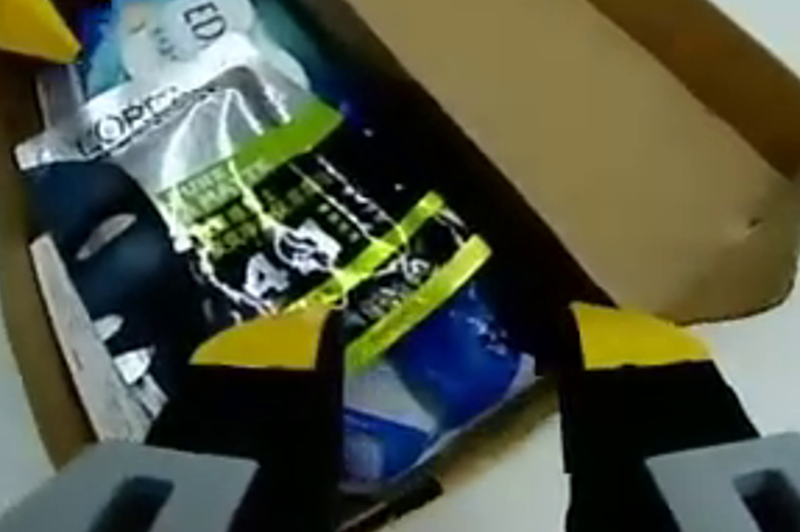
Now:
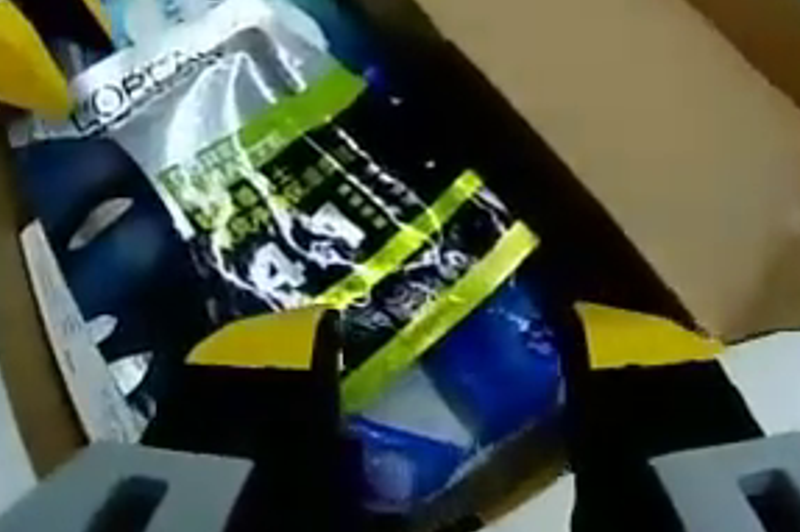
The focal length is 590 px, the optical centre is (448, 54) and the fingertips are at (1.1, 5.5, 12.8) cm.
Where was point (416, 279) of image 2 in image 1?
[385, 284]
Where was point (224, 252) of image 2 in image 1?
[217, 261]
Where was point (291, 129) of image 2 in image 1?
[276, 156]
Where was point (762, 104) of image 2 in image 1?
[703, 132]
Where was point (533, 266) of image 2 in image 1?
[487, 273]
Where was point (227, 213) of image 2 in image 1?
[219, 227]
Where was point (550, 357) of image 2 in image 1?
[508, 357]
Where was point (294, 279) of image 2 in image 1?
[279, 285]
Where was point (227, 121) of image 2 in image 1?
[220, 148]
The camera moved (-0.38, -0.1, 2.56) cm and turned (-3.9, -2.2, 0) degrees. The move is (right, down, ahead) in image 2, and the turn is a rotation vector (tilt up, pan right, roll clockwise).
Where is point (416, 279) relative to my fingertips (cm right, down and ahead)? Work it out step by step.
In image 1: (385, 284)
Lens distortion: too large to triangulate
Depth: about 14.5 cm
Right of the camera: about -0.8 cm
Down from the camera: about 5.9 cm
Offset = (right, down, depth) - fingertips = (-0.8, 5.9, 14.5) - (1.1, 5.5, 12.8) = (-1.9, 0.4, 1.7) cm
Between the fingers? no
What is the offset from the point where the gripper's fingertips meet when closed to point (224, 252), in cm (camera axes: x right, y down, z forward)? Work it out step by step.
In image 1: (217, 261)
Lens distortion: too large to triangulate
Depth: about 14.8 cm
Right of the camera: about -6.2 cm
Down from the camera: about 5.5 cm
Offset = (right, down, depth) - fingertips = (-6.2, 5.5, 14.8) - (1.1, 5.5, 12.8) = (-7.3, 0.0, 2.0) cm
Between the fingers? no
